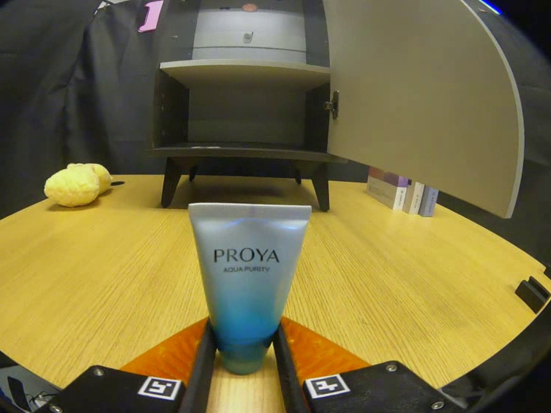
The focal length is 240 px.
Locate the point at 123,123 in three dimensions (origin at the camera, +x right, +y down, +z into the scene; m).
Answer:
(-0.584, -0.391, 0.768)

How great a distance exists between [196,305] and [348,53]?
43.0cm

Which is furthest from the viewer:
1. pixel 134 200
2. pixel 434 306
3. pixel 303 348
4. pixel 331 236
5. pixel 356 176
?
pixel 356 176

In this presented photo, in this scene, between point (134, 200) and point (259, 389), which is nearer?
point (259, 389)

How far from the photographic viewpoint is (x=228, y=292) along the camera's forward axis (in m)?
0.09

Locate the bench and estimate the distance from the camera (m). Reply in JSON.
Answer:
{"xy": [63, 288], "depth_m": 0.151}

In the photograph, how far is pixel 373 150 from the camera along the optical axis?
281mm

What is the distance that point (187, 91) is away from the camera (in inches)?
21.01

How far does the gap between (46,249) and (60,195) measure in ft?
0.74

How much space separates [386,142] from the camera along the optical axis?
0.25 m

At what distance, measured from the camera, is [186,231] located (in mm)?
337

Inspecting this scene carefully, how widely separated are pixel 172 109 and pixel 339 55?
14.37 inches

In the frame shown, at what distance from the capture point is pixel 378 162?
10.70 inches

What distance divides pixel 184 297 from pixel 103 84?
3.517 ft

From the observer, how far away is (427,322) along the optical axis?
0.16 metres

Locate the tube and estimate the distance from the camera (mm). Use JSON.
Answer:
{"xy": [249, 281], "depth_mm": 93}

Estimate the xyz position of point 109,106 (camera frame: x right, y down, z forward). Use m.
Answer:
(-0.658, -0.484, 0.735)

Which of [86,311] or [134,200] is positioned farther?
[134,200]

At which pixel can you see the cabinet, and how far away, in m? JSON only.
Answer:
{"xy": [242, 66], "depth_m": 0.365}

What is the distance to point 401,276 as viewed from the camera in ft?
0.83
